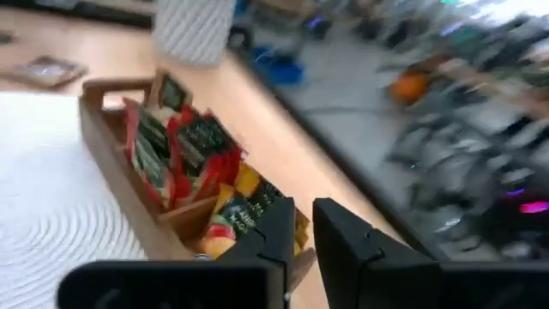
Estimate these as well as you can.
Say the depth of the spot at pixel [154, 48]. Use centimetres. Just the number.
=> 49.7
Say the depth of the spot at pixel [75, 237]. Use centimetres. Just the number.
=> 20.5
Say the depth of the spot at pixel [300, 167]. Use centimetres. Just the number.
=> 37.5
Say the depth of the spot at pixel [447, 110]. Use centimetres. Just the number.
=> 231.1
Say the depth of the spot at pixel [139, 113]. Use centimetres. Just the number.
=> 21.6
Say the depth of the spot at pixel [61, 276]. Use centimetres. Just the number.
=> 18.3
